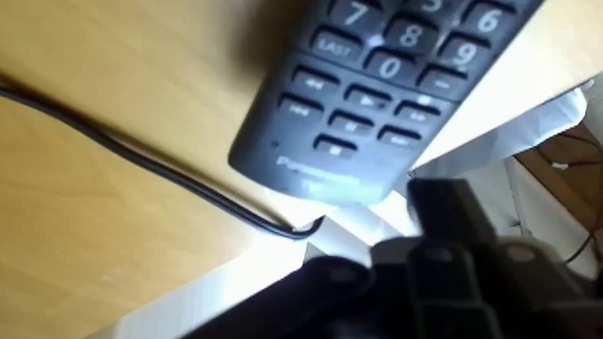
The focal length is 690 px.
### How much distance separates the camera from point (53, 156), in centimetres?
around 22.8 centimetres

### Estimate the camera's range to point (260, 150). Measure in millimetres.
around 190 millimetres

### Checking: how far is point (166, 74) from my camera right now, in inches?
around 7.9 inches

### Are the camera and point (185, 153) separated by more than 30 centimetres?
no

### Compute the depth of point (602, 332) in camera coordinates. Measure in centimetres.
around 9.7 centimetres

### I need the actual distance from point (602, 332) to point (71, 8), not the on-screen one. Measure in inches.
around 5.9 inches

